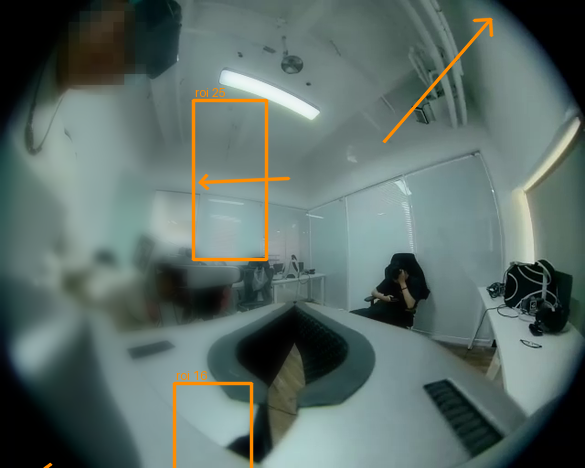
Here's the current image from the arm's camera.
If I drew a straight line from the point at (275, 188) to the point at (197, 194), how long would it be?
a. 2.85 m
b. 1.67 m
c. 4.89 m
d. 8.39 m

b

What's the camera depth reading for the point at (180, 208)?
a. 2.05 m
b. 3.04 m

a

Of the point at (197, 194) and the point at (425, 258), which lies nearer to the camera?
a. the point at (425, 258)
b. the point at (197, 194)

a

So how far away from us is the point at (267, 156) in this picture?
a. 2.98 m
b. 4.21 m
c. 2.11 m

a

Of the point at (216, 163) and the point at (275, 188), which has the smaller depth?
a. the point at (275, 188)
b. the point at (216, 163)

b

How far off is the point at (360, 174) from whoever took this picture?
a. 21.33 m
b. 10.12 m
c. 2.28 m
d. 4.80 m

c

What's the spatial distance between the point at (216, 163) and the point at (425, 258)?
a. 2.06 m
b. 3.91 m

b

